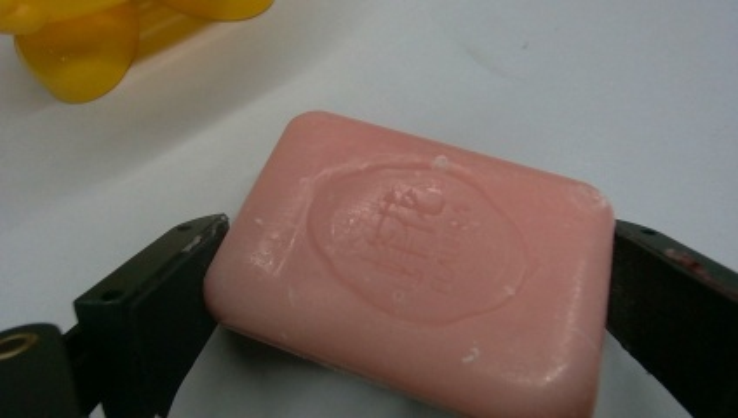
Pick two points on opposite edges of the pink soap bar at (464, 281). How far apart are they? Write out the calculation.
Real span ~ 6.9 cm
Edges: (237, 218), (602, 320)
Span in the image = sqrt((602 - 237)**2 + (320 - 218)**2) = 379 px
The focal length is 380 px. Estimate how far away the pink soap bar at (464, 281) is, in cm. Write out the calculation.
Depth = focal length * real span / span in the image = 380 * 6.9 / 379 = 6.9 cm
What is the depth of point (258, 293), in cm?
7.2
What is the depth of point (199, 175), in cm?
11.4
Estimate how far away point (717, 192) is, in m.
0.108
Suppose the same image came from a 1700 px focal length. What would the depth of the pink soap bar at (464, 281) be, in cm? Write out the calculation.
Depth = focal length * real span / span in the image = 1700 * 6.9 / 379 = 30.9 cm
